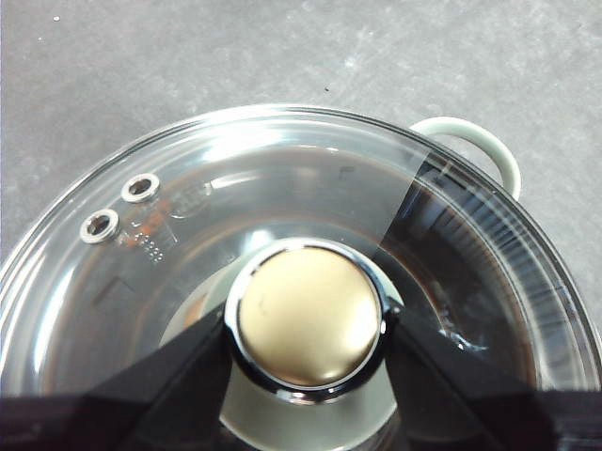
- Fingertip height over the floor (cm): 18.1
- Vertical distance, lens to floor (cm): 31.4
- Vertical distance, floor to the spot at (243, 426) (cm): 18.1
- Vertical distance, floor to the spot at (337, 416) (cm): 18.5
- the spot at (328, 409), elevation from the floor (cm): 18.8
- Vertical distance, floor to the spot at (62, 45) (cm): 0.0
